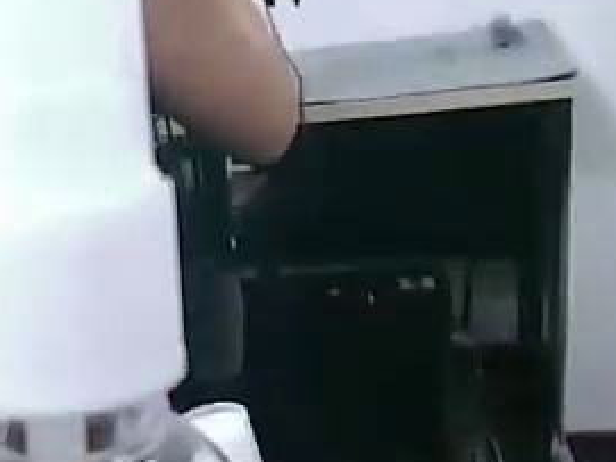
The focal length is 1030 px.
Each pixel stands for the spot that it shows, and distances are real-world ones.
| d(the spot at (453, 14), the spot at (410, 356)) | 1.9 feet. |
| dist the spot at (464, 19) to the spot at (614, 21) | 0.8 feet. |
| the spot at (458, 183) distance from lens | 5.8 feet. |
